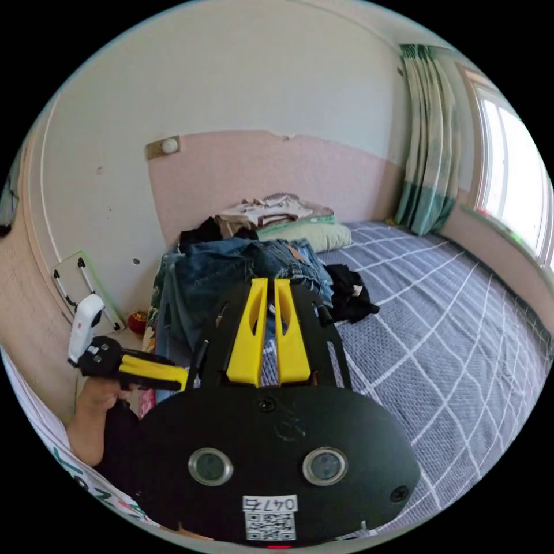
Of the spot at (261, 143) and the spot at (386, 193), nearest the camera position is the spot at (261, 143).
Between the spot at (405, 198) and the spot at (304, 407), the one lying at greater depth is the spot at (405, 198).
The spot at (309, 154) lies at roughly 76.6 cm from the camera.
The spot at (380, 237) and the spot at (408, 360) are 86.2 cm apart.
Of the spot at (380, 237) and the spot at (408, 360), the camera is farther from the spot at (380, 237).
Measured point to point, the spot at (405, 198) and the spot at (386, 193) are 17.1 cm apart.
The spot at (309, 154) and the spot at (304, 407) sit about 106.9 cm from each other.
